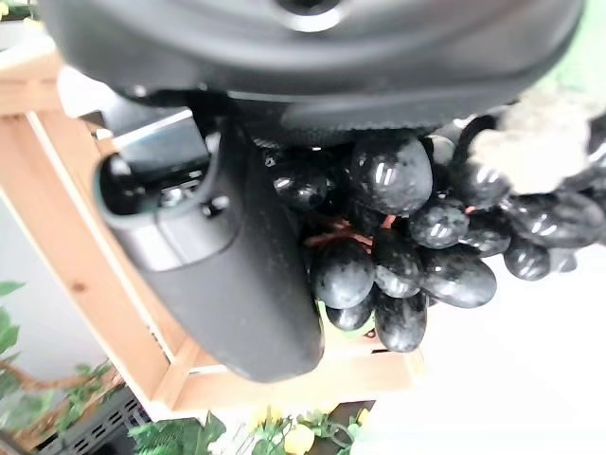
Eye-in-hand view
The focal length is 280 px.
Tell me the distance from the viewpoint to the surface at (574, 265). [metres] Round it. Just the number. 0.10
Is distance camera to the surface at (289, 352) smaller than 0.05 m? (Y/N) N
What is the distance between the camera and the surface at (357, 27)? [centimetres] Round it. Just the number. 4
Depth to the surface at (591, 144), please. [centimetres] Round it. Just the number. 8
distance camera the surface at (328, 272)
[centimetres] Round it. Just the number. 9
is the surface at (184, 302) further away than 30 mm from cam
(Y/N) Y
